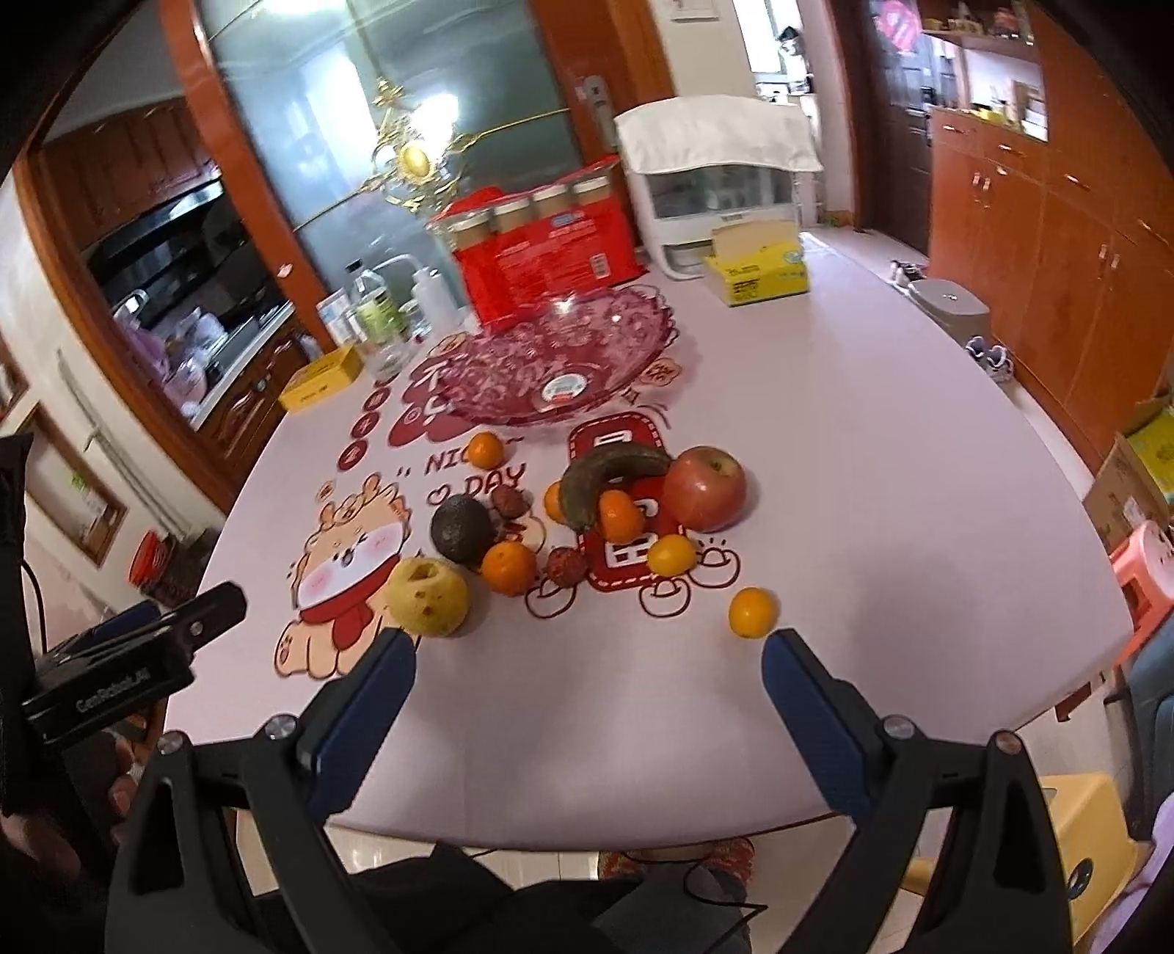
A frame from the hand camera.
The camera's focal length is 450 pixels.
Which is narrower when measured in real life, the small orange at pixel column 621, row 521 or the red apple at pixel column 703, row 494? the small orange
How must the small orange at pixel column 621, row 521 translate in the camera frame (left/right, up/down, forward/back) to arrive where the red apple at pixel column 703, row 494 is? right 59 millimetres; up 20 millimetres; back 20 millimetres
